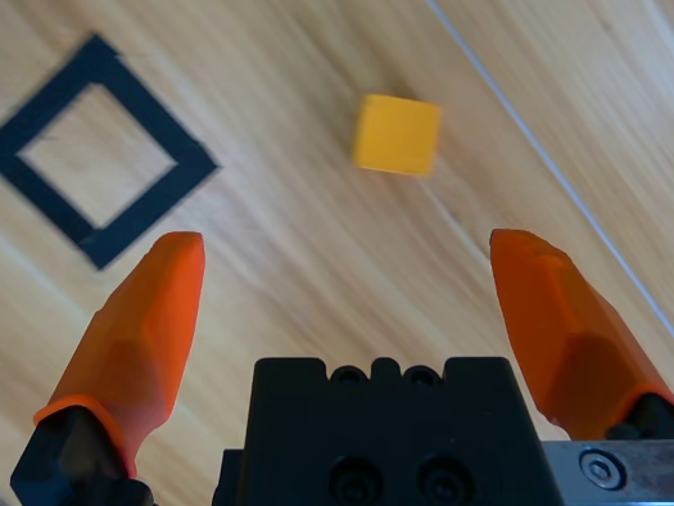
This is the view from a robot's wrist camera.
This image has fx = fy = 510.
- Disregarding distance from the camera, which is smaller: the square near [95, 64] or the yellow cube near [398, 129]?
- the yellow cube
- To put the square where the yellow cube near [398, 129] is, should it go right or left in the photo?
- right
